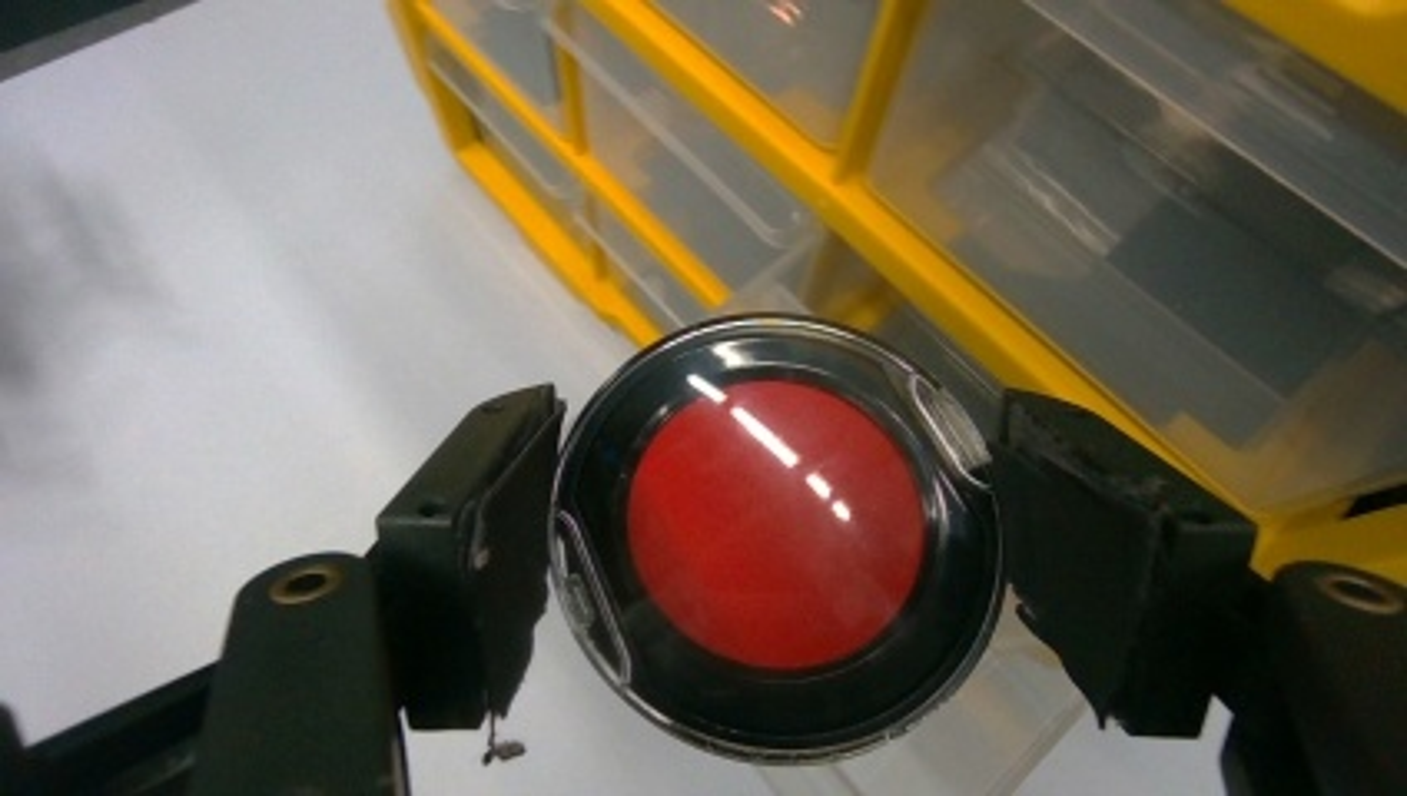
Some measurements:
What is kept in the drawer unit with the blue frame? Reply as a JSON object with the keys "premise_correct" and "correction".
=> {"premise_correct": false, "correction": "The drawer unit's frame is yellow, not blue."}
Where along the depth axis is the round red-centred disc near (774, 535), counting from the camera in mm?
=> Maybe 80 millimeters.
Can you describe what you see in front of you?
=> My two dark jaws are on either side of a round black case with a red centre and a shiny clear cover. Behind it, a yellow-framed unit with clear plastic drawers stands on a white surface.
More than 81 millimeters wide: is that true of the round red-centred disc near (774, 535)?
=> No.
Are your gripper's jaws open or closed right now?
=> They are partly closed, with a round object held between them.
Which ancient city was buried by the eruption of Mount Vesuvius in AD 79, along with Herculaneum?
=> Pompeii was buried by that eruption.
